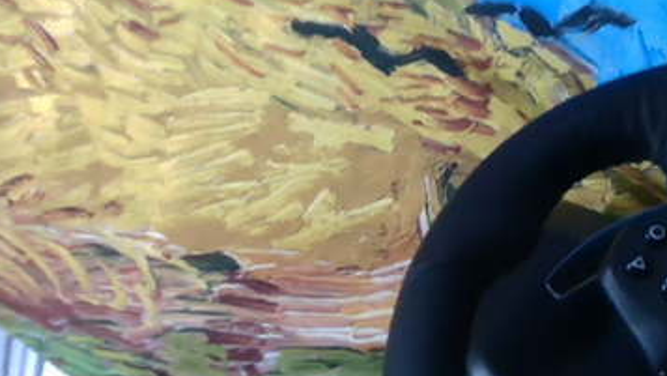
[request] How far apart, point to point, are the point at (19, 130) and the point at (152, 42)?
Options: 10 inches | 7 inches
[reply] 7 inches
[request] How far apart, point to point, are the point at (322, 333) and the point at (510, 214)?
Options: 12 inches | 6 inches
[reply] 12 inches
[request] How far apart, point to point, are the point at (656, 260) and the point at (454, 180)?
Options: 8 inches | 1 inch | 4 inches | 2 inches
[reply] 8 inches
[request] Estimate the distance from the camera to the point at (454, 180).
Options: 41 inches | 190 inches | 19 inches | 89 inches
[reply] 19 inches
